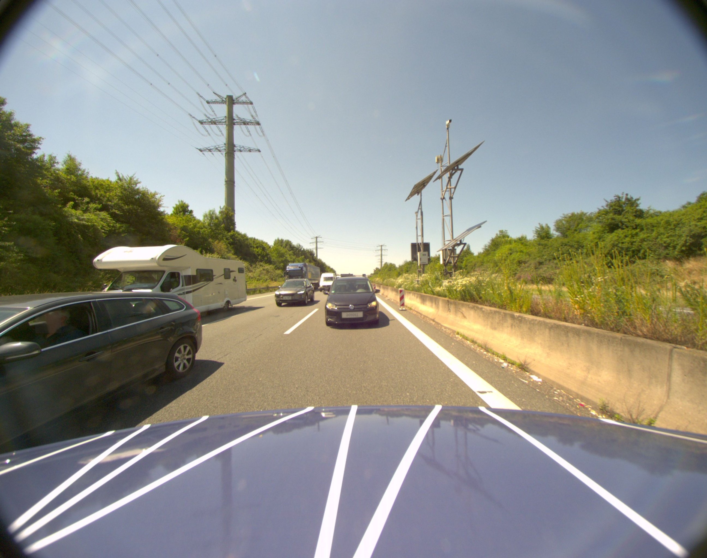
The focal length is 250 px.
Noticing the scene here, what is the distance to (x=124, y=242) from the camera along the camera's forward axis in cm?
2108

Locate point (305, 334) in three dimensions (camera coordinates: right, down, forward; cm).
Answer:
(-150, 161, 753)

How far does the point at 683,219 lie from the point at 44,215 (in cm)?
4812

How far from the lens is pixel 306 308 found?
14.7 m

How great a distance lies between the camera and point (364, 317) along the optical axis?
7468mm

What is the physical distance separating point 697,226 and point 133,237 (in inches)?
1874

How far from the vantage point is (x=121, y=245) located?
2074 cm

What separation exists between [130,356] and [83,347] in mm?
437

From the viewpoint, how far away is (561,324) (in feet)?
13.0

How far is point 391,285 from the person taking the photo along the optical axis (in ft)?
69.5

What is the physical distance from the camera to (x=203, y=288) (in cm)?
1104

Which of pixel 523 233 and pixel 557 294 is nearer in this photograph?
pixel 557 294

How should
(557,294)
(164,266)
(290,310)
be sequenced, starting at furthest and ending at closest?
(290,310) > (164,266) > (557,294)

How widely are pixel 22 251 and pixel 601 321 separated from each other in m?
23.3

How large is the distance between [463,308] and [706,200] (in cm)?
3904

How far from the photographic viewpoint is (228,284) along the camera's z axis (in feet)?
43.2

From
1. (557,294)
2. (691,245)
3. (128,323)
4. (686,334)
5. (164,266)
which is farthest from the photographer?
(691,245)

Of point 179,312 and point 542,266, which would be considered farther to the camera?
point 542,266

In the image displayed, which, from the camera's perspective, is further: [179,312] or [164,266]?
[164,266]

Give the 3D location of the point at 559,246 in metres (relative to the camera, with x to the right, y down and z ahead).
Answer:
(27.27, -4.74, 33.03)

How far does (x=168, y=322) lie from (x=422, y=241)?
13021 millimetres

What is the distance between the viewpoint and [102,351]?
2.82 metres

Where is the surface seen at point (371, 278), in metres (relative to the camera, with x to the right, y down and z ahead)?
(3.13, -0.54, 45.42)
